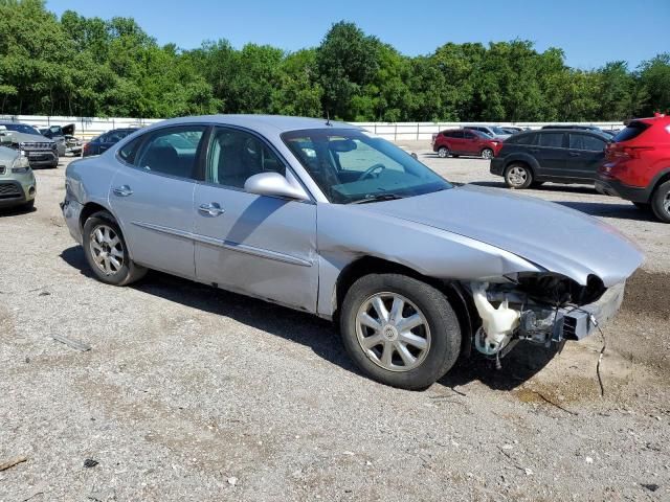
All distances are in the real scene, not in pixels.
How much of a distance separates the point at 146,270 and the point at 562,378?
366cm

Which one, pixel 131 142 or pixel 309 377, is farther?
pixel 131 142

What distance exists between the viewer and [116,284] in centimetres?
575

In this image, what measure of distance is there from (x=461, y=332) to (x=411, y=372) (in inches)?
15.3

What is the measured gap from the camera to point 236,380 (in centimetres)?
391

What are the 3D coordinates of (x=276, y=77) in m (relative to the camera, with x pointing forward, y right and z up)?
(66.62, -6.24, 18.62)

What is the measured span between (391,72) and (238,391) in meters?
69.4

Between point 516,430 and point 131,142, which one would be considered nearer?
point 516,430

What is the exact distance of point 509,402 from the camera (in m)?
3.72

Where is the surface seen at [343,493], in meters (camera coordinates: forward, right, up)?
(2.78, 0.04, -1.09)

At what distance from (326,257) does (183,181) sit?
5.15 ft

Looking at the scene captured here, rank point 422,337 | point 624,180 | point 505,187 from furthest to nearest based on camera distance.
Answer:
1. point 505,187
2. point 624,180
3. point 422,337

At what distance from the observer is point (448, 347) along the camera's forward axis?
354 centimetres

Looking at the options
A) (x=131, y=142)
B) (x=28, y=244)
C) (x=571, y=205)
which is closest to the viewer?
(x=131, y=142)

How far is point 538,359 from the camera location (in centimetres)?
437

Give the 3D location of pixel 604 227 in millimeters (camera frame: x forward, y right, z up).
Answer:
(4227, 1838, 161)

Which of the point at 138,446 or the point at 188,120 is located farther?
the point at 188,120

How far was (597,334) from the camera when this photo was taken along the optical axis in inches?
191

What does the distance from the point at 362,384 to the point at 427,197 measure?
4.50ft

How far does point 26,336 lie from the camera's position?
4.56 metres

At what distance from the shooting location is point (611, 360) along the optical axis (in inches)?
173

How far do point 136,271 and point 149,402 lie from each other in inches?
87.7

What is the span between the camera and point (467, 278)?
11.3 feet
